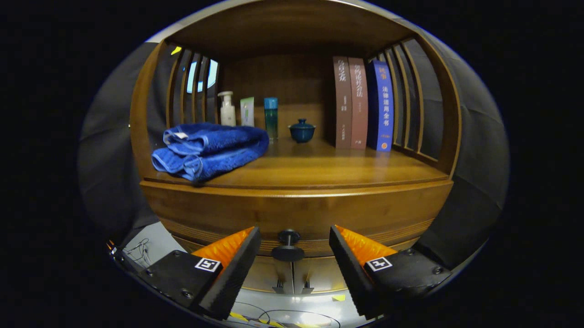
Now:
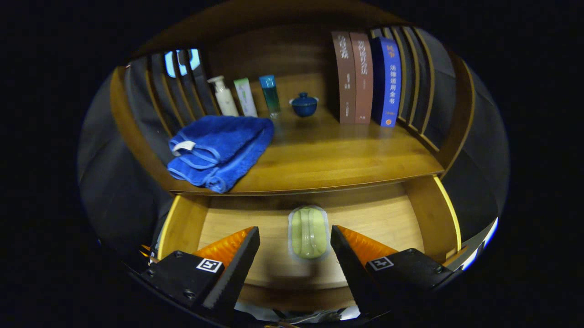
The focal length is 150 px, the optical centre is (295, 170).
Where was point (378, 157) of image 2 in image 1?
[377, 168]
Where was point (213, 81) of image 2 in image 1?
[222, 95]
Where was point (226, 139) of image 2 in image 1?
[219, 133]
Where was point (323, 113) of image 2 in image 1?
[320, 143]
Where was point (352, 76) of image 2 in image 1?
[349, 98]
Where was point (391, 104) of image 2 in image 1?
[386, 126]
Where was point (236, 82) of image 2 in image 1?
[242, 100]
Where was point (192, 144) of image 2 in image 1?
[185, 135]
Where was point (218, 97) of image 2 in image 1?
[222, 111]
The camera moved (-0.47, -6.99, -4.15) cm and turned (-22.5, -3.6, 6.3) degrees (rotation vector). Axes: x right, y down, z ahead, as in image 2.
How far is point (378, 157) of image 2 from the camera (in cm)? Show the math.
In image 1: (377, 168)
Lens distortion: too large to triangulate
Estimated depth ~ 21.9 cm
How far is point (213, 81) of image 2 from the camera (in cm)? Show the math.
In image 1: (222, 95)
Lens distortion: too large to triangulate
Estimated depth ~ 27.5 cm
